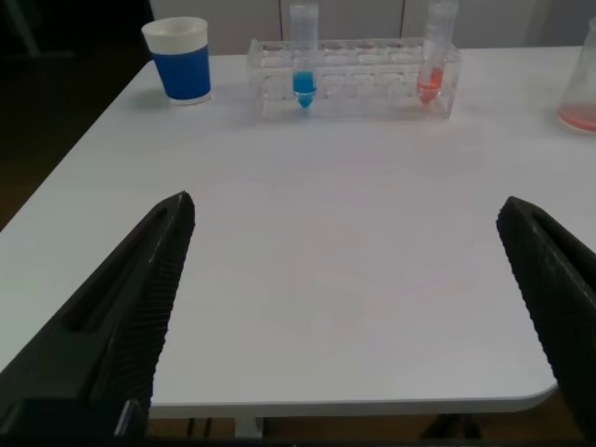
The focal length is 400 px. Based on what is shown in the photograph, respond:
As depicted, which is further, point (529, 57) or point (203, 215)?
point (529, 57)

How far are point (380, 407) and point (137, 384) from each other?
0.186m

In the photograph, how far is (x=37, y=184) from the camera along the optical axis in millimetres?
1778

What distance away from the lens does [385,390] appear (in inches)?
9.02

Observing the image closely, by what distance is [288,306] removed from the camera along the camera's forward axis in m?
0.278

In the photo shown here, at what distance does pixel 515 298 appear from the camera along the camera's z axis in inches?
10.77

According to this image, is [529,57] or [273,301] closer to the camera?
[273,301]

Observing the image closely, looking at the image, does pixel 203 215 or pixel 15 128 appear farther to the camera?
pixel 15 128

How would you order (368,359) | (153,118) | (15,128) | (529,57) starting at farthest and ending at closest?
1. (15,128)
2. (529,57)
3. (153,118)
4. (368,359)

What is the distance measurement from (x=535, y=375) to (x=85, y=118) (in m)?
2.487

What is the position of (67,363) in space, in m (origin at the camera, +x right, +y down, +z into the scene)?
(-0.036, 0.022, 0.063)

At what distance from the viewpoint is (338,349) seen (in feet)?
0.822

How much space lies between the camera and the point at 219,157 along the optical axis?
1.406 feet

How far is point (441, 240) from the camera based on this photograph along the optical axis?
32.0 centimetres

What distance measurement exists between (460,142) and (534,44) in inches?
35.24

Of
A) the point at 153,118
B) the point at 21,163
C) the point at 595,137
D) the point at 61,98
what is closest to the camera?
the point at 595,137

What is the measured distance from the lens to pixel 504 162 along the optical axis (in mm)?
401

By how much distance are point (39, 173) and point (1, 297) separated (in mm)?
1836

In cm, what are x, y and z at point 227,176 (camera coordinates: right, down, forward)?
(-6.9, -4.6, 40.1)

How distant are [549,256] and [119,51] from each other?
3.463 meters

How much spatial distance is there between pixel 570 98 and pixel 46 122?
8.167 ft

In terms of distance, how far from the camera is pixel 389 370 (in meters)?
0.239

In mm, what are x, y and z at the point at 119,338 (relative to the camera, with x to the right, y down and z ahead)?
(-31, 20, 70)
